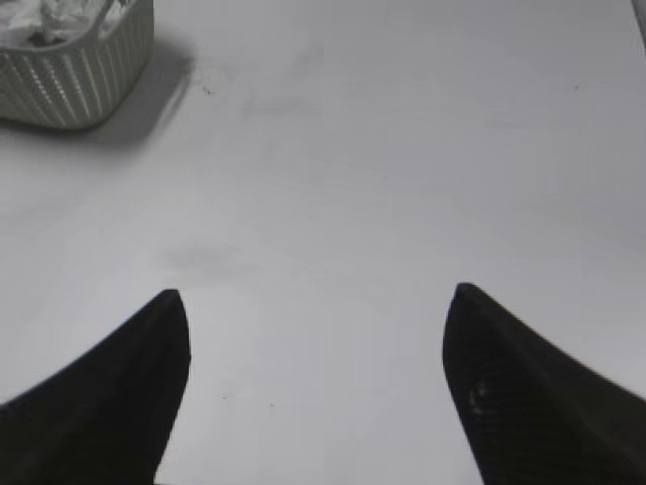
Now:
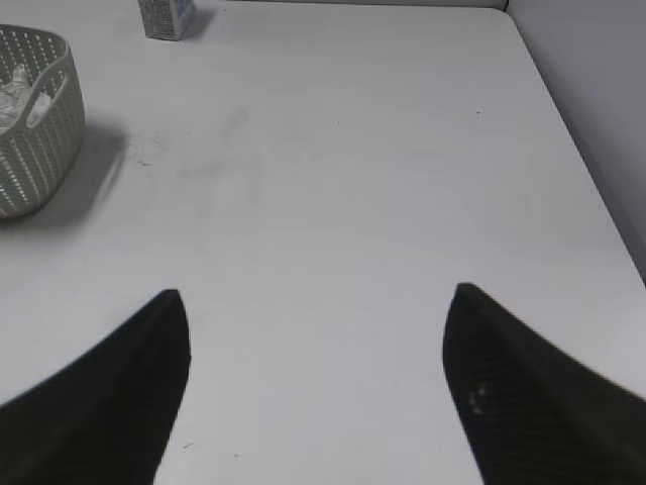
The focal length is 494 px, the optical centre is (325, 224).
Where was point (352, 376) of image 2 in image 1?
[398, 349]
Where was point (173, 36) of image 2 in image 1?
out of view
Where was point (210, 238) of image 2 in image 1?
[268, 182]
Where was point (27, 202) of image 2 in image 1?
[89, 116]
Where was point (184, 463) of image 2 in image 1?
[221, 406]
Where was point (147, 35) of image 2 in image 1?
out of view
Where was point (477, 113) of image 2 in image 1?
[572, 85]
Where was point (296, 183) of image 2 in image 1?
[363, 135]
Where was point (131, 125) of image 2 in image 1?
[199, 47]
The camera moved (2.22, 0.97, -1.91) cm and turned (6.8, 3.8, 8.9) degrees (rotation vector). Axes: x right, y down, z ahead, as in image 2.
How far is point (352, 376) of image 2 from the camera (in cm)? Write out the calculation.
Match in image 1: (398, 349)
Lens distortion: small
Without the rotation = (398, 349) rotated by (-6.8, -3.8, -8.9) degrees = (390, 401)
Parallax in x = 390 - 352 = 38 px
Pixels from centre = 390 - 325 = 65 px
Depth = (focal length * move right - pixels from centre * move ahead) / parallax = (494 * 2.22 - 65 * (-1.91)) / 38 = (1096.68 - (-124.15)) / 38 = 1220.83 / 38 = 32.1 cm
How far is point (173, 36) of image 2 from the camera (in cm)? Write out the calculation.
Match in image 1: out of view, so can't triangulate
Depth ~ 57.1 cm
